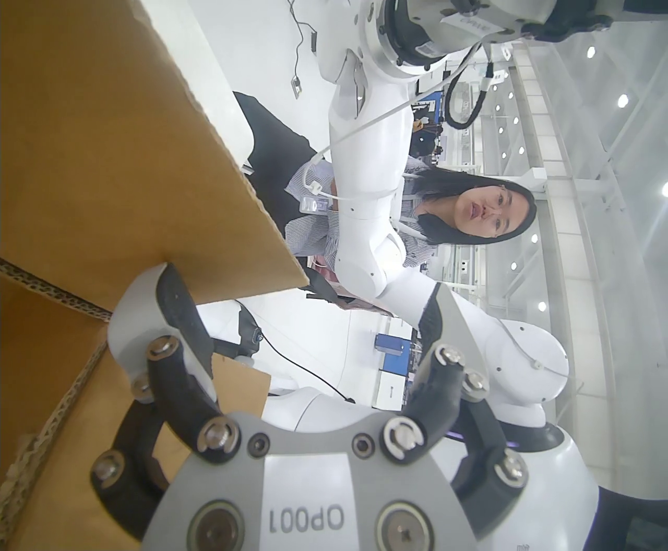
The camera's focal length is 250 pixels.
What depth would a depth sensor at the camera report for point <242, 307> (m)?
0.97 m

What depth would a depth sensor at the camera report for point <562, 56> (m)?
4.48 m

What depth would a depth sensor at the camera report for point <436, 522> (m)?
0.05 m

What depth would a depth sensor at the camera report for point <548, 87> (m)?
4.83 m

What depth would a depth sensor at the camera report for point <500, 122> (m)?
5.23 m

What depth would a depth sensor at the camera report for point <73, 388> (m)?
0.13 m

